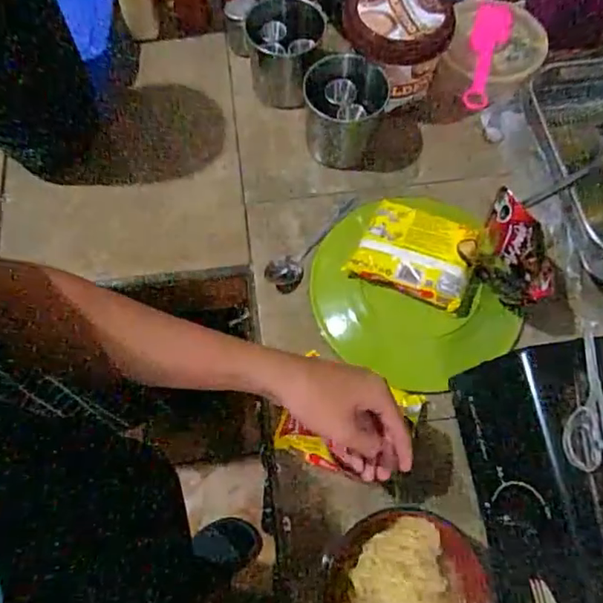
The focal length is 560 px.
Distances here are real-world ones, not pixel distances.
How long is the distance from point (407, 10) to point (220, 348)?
491 millimetres

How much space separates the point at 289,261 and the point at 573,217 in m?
0.343

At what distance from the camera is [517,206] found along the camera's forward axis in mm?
612

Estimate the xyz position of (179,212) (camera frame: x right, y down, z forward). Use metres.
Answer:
(-0.161, -0.118, 0.744)

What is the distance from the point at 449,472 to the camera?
582mm

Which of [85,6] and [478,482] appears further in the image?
[85,6]

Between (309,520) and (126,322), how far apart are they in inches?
11.23

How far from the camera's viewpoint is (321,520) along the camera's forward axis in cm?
56.4

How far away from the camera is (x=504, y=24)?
737 millimetres

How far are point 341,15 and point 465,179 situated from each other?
260mm

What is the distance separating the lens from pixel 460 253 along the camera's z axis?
0.603m

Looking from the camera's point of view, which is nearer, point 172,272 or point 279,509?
point 279,509

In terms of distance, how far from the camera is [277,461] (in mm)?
592

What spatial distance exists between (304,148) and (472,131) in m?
0.229

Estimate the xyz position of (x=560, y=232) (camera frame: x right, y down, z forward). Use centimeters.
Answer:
(31.6, -8.5, 68.9)

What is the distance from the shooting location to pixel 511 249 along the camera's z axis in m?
0.644

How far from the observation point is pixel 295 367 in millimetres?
450

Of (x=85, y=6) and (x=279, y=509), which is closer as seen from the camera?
(x=279, y=509)

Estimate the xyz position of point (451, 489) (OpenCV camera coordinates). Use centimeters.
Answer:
(15.4, 19.4, 58.0)

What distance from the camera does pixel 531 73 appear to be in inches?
28.83

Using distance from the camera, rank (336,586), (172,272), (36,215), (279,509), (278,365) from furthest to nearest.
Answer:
(36,215), (172,272), (279,509), (336,586), (278,365)

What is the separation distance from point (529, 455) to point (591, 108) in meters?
0.513

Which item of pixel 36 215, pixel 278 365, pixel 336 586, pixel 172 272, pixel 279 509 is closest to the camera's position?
pixel 278 365
